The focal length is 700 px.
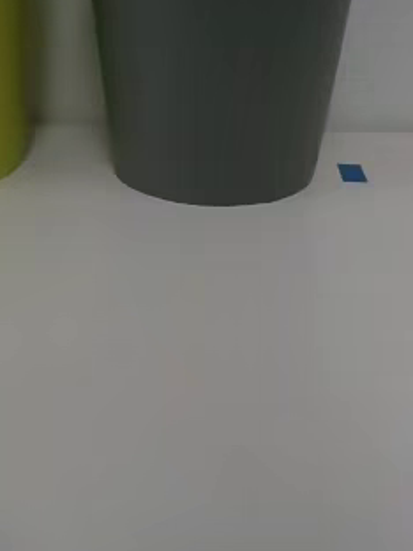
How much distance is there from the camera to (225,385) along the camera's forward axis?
313 millimetres

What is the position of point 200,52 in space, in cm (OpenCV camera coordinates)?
(-0.4, -13.7, 42.3)

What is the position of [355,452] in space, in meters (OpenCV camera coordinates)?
(0.059, 0.071, 0.280)

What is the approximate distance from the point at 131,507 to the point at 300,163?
0.308 meters

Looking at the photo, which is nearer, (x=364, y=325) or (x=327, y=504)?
(x=327, y=504)

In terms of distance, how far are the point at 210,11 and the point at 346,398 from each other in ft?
0.787

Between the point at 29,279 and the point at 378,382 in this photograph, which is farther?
the point at 29,279

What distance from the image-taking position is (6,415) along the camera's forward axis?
29.0 cm

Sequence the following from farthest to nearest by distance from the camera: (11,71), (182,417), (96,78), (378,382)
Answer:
(96,78) → (11,71) → (378,382) → (182,417)

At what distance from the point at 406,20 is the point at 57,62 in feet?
0.986

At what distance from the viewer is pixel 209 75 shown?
0.430 metres

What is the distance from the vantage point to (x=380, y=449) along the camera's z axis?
11.13 inches

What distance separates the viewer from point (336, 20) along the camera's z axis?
0.447 m

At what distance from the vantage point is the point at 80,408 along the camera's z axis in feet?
0.969

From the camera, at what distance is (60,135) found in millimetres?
600

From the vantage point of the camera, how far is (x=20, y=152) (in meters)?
0.532

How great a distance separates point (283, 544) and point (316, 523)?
0.054ft

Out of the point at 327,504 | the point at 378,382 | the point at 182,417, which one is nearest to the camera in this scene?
the point at 327,504

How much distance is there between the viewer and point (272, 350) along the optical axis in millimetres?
339

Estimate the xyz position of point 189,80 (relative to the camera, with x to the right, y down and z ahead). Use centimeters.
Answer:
(-1.1, -12.2, 43.4)

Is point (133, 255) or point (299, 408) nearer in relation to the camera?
point (299, 408)

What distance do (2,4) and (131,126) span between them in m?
0.116

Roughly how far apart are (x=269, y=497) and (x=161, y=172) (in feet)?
0.897
